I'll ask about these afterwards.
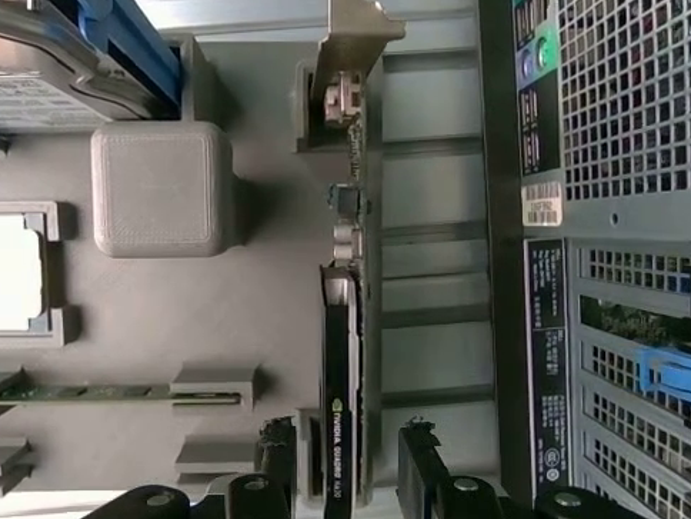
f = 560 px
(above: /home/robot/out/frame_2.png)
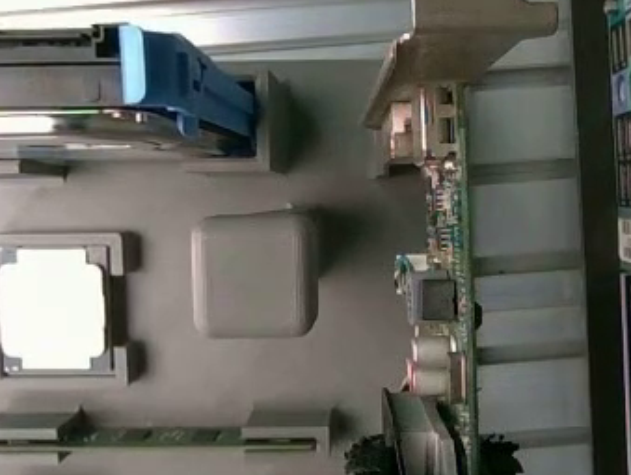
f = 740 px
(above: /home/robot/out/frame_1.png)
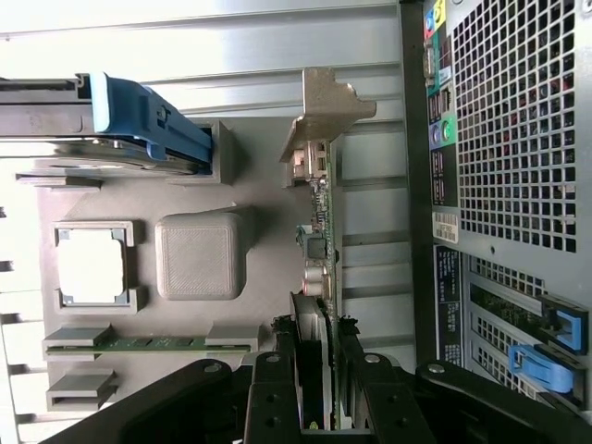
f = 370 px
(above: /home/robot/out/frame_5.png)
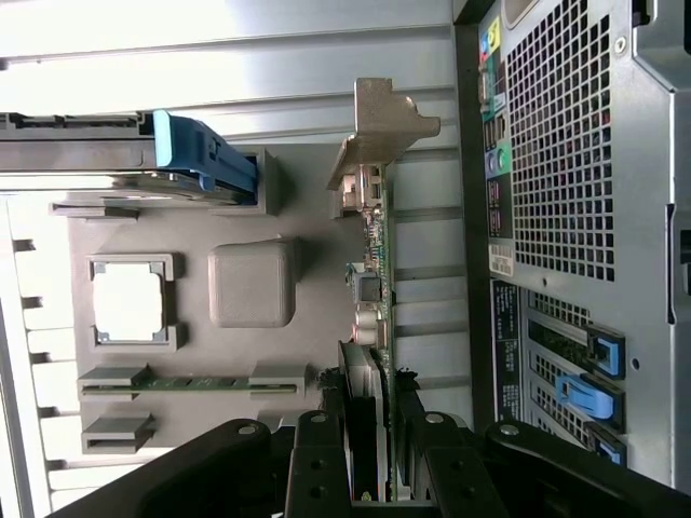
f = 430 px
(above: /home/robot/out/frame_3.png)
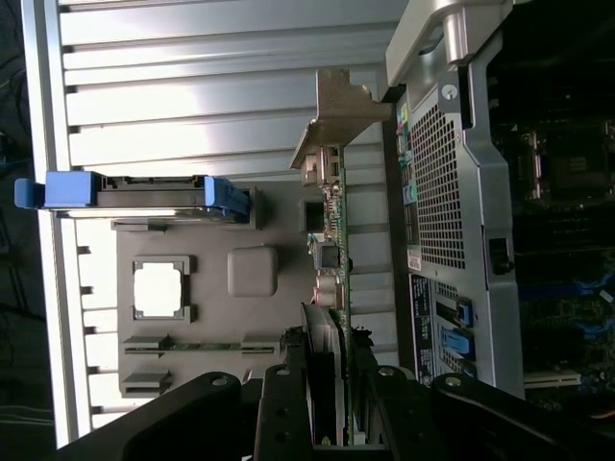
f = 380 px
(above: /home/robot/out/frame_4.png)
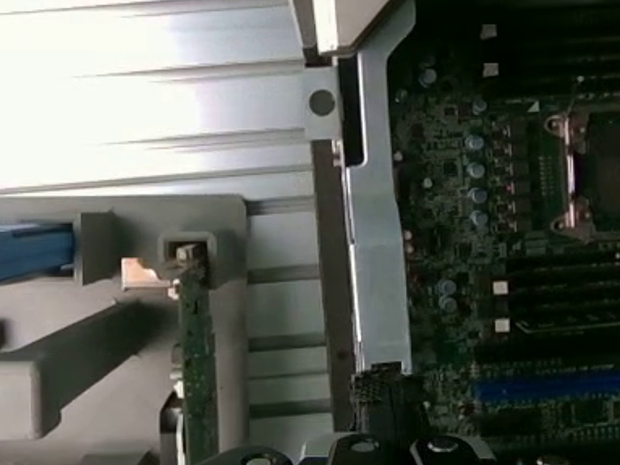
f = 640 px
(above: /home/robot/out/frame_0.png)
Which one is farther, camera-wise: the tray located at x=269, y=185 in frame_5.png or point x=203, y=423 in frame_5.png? The tray located at x=269, y=185 in frame_5.png is farther.
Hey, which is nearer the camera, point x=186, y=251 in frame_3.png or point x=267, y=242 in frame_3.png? The nearer one is point x=267, y=242 in frame_3.png.
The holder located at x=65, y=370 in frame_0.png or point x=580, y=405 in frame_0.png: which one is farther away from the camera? It's point x=580, y=405 in frame_0.png.
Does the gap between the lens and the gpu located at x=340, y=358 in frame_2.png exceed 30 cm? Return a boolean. False
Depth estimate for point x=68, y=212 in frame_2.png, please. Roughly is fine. It's 25 cm away.
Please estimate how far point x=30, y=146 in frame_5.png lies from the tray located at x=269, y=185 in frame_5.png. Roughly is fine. It comes to 16 cm.
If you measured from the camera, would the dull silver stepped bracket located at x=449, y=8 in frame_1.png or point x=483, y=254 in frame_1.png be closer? The dull silver stepped bracket located at x=449, y=8 in frame_1.png is nearer the lens.
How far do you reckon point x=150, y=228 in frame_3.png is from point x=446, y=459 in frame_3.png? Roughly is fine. Somewhere around 26 cm.
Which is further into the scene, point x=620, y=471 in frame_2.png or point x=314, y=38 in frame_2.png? Farther: point x=314, y=38 in frame_2.png
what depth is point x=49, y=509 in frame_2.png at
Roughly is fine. I'd estimate 27 cm.
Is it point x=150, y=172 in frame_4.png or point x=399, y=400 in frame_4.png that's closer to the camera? Point x=399, y=400 in frame_4.png is closer to the camera.
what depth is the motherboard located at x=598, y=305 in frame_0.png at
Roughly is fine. About 34 cm.
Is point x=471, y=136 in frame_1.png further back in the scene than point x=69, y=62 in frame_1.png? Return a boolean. True
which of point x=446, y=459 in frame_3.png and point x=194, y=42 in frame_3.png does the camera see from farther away Looks like point x=194, y=42 in frame_3.png.
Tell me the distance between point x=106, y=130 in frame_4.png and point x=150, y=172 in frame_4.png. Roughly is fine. Roughly 6 cm.
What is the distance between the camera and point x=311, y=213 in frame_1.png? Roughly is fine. Around 31 cm.
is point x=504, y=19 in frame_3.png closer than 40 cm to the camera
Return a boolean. True
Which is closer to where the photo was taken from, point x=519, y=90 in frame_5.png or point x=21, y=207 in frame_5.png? Point x=519, y=90 in frame_5.png is the nearer one.
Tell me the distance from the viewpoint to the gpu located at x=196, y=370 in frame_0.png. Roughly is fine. Close to 31 cm.
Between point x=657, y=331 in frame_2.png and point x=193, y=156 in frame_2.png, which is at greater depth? Point x=657, y=331 in frame_2.png, I'd say.
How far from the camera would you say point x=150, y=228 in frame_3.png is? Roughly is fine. Estimated at 28 cm.
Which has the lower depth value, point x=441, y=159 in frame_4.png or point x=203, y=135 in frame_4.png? point x=441, y=159 in frame_4.png
